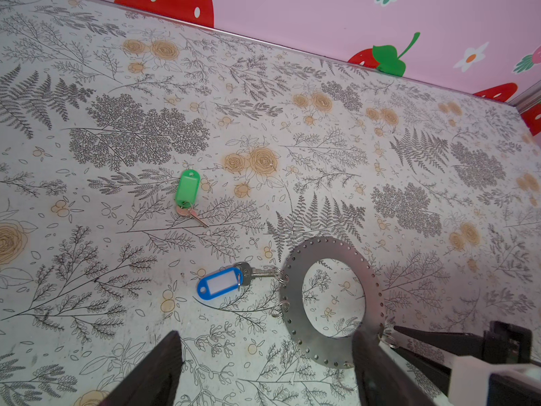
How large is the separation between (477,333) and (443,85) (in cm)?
55.2

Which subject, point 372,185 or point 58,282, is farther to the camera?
point 372,185

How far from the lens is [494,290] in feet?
1.15

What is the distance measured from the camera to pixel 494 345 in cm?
19.6

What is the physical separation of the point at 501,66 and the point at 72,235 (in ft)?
2.94

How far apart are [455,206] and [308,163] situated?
28.1cm

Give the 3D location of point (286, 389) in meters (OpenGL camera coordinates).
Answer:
(0.016, -0.174, -0.219)

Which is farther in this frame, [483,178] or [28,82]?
[483,178]

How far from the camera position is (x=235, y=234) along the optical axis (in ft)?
0.88

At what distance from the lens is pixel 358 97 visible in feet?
1.46

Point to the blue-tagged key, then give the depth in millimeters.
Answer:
(219,288), 236 millimeters

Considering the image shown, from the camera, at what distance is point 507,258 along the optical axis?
15.25 inches

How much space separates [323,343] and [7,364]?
0.915 ft

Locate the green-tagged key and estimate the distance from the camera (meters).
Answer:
(187,189), 0.270 meters

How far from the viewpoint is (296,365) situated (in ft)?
0.75

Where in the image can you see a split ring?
(287,272)

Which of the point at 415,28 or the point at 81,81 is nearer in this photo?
the point at 81,81

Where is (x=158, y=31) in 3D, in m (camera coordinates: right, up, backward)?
(-0.174, 0.248, -0.363)

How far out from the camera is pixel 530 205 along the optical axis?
1.539 ft

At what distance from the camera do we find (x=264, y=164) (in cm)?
32.0

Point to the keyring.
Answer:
(291, 302)
